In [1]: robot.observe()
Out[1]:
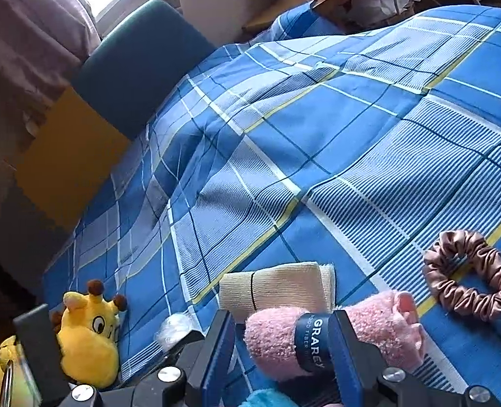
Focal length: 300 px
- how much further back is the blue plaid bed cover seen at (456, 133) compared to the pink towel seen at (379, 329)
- Approximately 2.8 inches.
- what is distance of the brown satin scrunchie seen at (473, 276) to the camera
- 5.7 inches.
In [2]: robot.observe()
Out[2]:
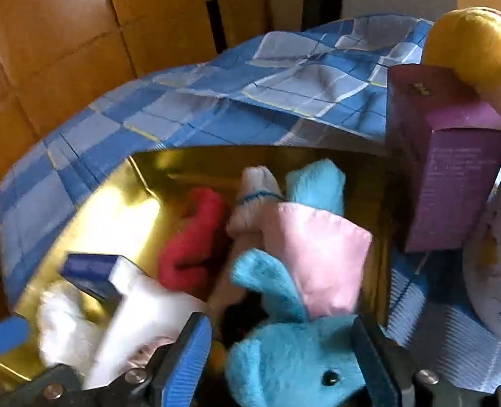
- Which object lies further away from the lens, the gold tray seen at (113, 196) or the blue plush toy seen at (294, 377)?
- It's the gold tray.
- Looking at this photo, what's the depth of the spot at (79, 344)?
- Approximately 7.0 inches.
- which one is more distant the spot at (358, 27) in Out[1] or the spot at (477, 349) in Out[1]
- The spot at (358, 27) in Out[1] is further.
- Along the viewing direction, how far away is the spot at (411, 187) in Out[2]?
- It's 7.2 inches away.
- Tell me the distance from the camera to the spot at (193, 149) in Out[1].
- 18.6 inches or so.
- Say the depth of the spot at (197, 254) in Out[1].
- Close to 14.2 inches.
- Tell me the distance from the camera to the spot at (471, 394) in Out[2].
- Roughly 2.1 inches from the viewpoint.
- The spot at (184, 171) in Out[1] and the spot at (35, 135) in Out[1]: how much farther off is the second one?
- Looks like 16.6 inches.
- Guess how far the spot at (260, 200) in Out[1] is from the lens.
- The depth is 12.6 inches.
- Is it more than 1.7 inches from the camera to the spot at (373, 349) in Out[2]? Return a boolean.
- true
